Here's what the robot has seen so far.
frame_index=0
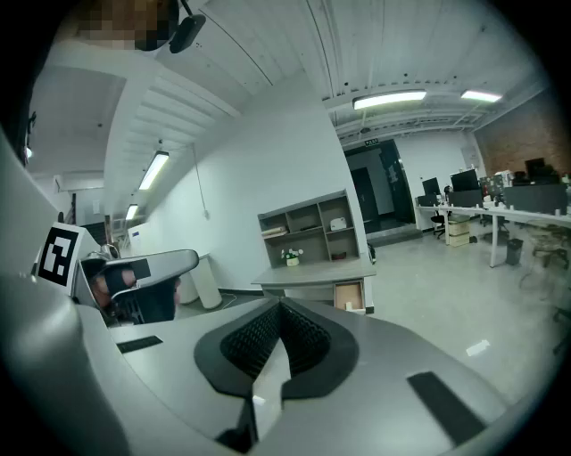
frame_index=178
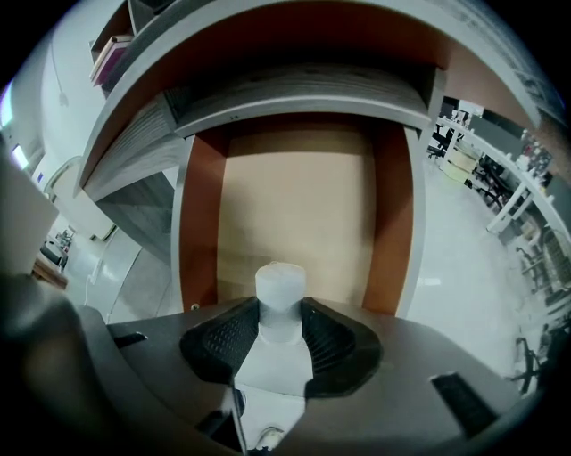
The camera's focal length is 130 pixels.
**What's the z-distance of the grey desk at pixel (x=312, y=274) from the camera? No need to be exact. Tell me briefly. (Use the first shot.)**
0.9 m or so.

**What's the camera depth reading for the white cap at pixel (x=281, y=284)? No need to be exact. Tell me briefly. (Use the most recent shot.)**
Approximately 0.1 m.

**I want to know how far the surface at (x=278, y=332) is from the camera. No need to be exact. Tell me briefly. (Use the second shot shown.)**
Roughly 0.1 m from the viewpoint.

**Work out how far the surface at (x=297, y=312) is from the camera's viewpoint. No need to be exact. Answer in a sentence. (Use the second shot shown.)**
I'd estimate 0.1 m.

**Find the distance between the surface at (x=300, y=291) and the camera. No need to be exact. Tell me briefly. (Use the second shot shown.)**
Approximately 0.1 m.

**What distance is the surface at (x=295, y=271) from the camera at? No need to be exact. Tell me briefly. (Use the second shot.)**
Close to 0.1 m.

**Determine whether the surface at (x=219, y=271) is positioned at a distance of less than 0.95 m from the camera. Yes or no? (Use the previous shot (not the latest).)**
No

